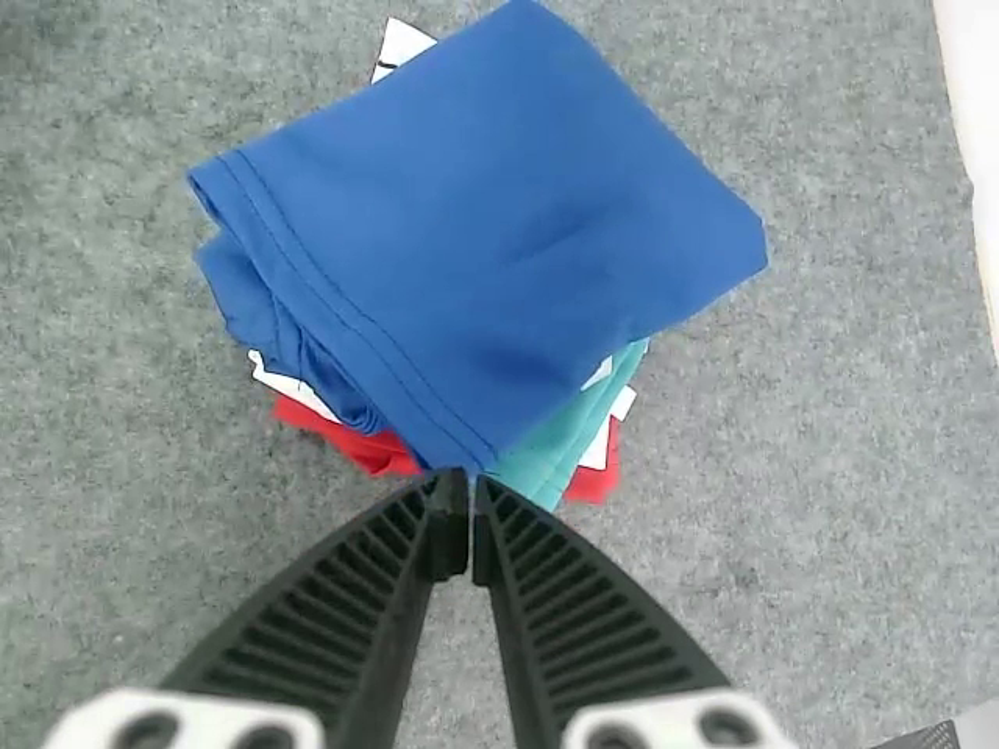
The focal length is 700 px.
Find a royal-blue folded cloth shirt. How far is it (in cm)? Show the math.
Position in the image: (484, 250)
Edges: (271, 369), (641, 100)
Apparent size = sqrt((641 - 271)^2 + (369 - 100)^2) = 457 px
Real size: about 17.1 cm
Distance from the camera = focal length * real size / apparent size = 700 * 17.1 / 457 = 26.2 cm
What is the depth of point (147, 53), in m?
0.290
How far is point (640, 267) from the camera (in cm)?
25.0
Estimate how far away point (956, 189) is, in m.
0.423
